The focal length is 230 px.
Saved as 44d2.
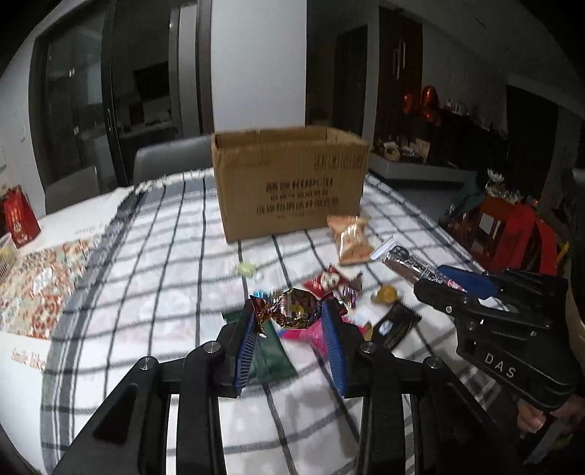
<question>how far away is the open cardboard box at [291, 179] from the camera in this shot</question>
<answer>0.303 m from the camera.</answer>
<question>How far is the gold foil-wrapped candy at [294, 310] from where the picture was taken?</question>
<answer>It's 0.123 m away.</answer>
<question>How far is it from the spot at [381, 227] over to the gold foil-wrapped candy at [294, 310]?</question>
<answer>Roughly 0.319 m in a straight line.</answer>
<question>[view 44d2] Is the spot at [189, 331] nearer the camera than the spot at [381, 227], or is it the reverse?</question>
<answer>Should be the spot at [189, 331].</answer>
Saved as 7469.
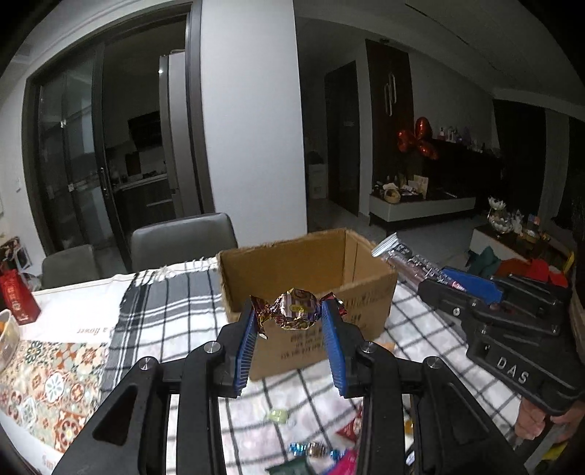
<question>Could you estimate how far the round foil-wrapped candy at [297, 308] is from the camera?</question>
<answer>The round foil-wrapped candy at [297, 308] sits about 0.123 m away.</answer>
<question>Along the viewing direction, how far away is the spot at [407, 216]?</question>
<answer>2.216 m, roughly.</answer>
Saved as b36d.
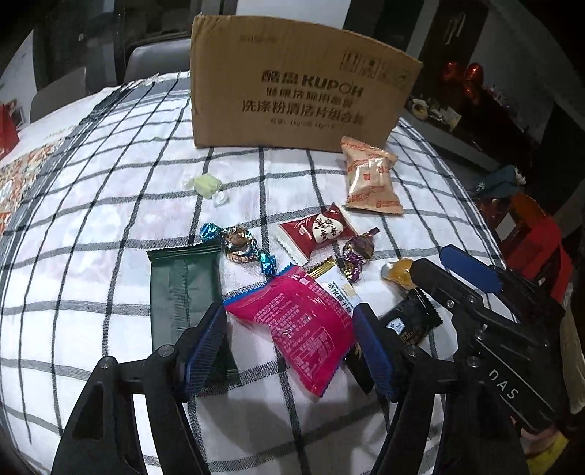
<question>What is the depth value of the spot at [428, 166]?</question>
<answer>Looks like 0.300 m.</answer>
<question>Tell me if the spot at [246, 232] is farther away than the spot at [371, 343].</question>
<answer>Yes.</answer>
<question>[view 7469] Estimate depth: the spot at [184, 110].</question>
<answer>Somewhere near 1.071 m.</answer>
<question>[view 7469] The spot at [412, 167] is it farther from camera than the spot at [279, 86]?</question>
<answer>Yes.</answer>
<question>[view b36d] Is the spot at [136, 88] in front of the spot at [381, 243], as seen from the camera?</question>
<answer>No.</answer>
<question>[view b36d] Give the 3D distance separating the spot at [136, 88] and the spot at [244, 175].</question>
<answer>0.473 m or so.</answer>
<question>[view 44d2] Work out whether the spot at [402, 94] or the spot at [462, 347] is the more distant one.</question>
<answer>That's the spot at [402, 94].</answer>
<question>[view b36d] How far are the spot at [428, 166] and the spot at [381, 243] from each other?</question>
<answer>About 0.226 m apart.</answer>
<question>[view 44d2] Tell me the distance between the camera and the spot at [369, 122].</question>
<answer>Around 2.230 m.</answer>
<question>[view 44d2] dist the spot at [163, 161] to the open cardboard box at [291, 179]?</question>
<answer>Approximately 0.580 m.</answer>
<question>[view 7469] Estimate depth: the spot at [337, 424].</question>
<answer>It's about 0.221 m away.</answer>
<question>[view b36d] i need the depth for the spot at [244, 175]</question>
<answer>Maybe 0.203 m.</answer>
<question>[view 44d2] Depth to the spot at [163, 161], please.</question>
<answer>About 0.637 m from the camera.</answer>
